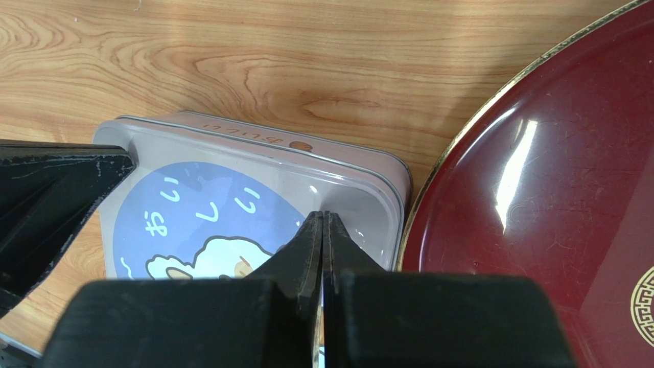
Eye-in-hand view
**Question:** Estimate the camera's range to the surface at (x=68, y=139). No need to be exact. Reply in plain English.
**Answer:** Estimated at 29 cm.

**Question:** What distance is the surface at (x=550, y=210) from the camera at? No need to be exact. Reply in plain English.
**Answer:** 17 cm from the camera.

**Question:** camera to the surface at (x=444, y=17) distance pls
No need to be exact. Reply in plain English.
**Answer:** The surface at (x=444, y=17) sits about 16 cm away.

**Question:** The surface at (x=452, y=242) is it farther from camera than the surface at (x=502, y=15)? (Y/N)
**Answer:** Y.

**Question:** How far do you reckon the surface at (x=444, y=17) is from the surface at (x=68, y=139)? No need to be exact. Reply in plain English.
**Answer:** About 31 cm, straight-line.

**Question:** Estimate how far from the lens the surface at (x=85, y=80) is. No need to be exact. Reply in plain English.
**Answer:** Depth: 26 cm.

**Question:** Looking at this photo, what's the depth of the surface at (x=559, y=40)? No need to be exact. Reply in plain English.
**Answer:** It's 15 cm away.

